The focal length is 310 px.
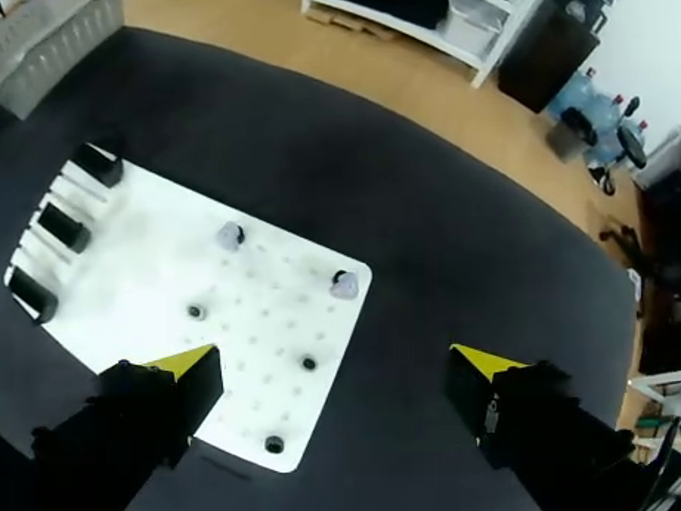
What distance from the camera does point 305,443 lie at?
17.9 cm

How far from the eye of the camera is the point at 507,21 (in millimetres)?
1108

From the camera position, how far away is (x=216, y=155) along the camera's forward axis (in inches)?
9.49

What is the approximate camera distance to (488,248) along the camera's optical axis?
0.848ft

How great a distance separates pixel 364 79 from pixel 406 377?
4.863 ft

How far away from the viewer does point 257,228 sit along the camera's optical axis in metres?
0.221

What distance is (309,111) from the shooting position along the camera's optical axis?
27.3cm

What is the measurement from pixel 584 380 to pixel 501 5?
1640 millimetres

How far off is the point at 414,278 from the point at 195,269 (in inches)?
6.36

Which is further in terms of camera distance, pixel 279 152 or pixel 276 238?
pixel 279 152

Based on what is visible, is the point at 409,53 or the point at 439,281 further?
the point at 409,53

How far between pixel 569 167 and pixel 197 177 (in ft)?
6.542

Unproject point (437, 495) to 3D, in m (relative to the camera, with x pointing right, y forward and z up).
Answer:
(0.075, 0.183, -0.190)

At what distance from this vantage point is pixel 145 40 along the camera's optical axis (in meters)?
0.281

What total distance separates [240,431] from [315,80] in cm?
32.3

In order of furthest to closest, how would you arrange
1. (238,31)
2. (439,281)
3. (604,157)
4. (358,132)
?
1. (604,157)
2. (238,31)
3. (358,132)
4. (439,281)

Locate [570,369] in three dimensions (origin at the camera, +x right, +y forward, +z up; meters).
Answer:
(0.230, 0.236, -0.119)

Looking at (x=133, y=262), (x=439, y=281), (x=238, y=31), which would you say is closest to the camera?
(x=133, y=262)

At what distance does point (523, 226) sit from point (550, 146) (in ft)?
5.645

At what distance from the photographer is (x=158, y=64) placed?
10.54 inches

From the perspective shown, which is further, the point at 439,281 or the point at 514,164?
the point at 514,164

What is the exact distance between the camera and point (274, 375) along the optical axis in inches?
7.51

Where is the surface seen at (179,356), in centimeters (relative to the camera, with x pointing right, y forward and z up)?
(-5.3, 8.9, -3.4)
